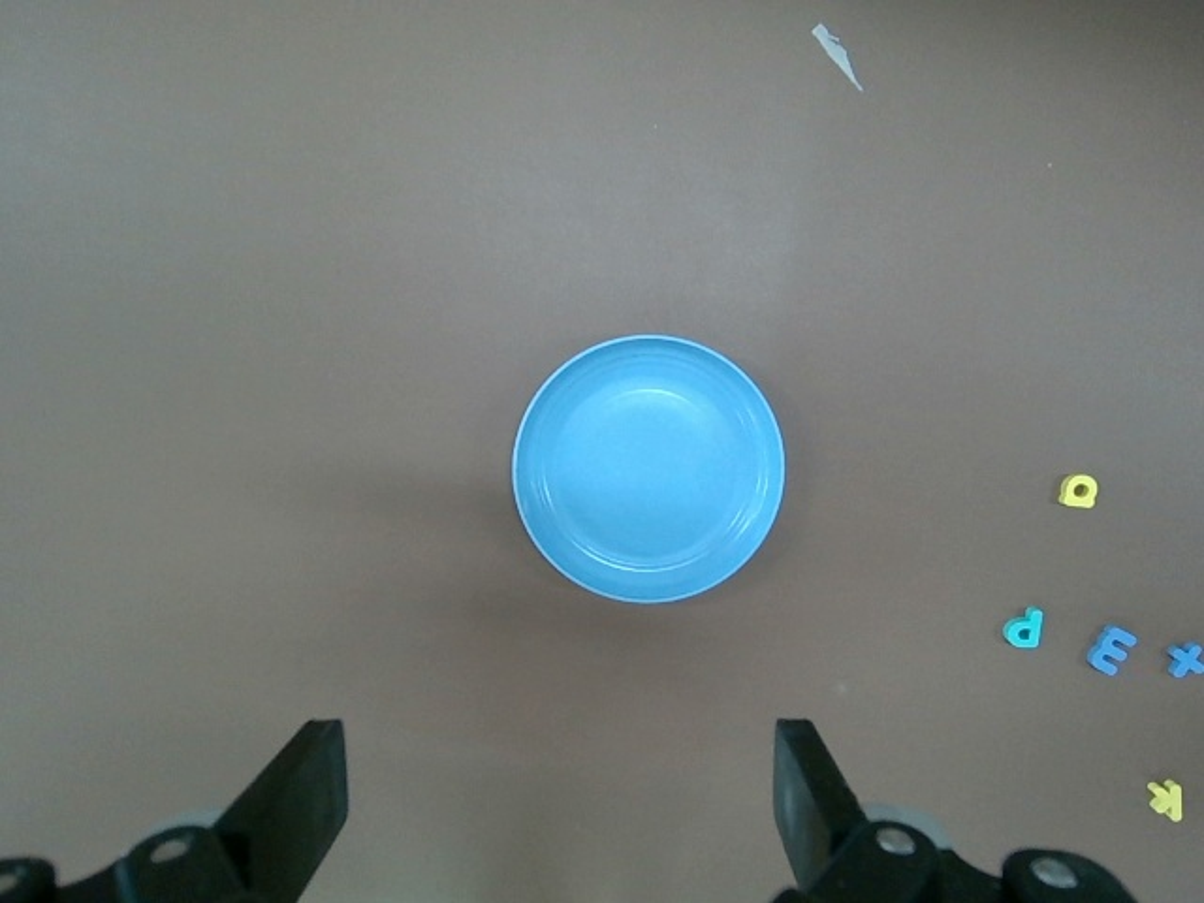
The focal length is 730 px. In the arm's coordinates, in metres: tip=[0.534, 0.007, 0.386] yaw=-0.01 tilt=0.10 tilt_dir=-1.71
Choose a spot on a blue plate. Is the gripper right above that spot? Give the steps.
Blue plate: at (649, 459)
Going straight down, the gripper lands at: (600, 449)
Gap right in the image ~ 0.036 m
Gap up in the image ~ -0.009 m
Image right, in the arm's axes = (cos(yaw), sin(yaw)) = (cos(-0.01), sin(-0.01)) = (1.000, -0.010)
Image up, in the arm's axes = (-sin(yaw), cos(yaw)) = (0.010, 1.000)
Move = gap right * image right + gap up * image up = 0.036 * (1.000, -0.010) + (-0.009) * (0.010, 1.000) = (0.036, -0.009) m
Goal = tip + move = (0.534, 0.007) + (0.036, -0.009) = (0.570, -0.002) m
Distance to move = sqrt(0.036**2 + (-0.009)**2) = 0.037 m
Lined up (within 0.02 m)? 0.037 >= 0.02, so no
